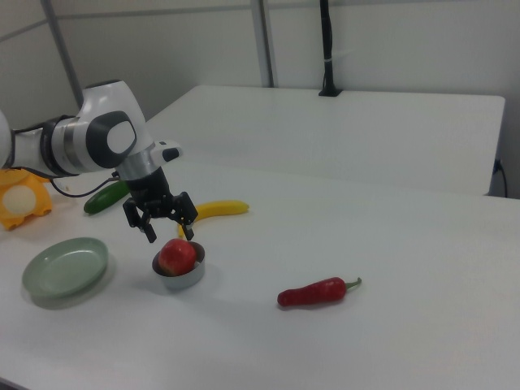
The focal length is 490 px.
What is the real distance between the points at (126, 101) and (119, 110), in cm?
2.4
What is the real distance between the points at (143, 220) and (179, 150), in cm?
17.1
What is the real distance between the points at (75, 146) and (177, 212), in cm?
26.1
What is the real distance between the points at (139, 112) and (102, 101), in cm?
7.9
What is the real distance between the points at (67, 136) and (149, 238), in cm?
31.2
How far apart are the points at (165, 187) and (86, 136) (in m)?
0.213
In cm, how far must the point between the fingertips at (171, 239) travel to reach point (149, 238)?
4.9
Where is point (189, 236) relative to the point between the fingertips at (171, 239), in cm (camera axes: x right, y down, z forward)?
4.2, -0.8, -2.8
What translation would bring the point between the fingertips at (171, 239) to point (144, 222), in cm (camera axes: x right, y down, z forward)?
-5.2, -3.7, -2.7
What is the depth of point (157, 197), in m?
0.951
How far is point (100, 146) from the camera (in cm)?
79.6
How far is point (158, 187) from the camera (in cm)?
94.8
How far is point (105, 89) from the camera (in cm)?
84.2
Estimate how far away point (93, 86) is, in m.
0.847
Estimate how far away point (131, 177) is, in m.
0.918
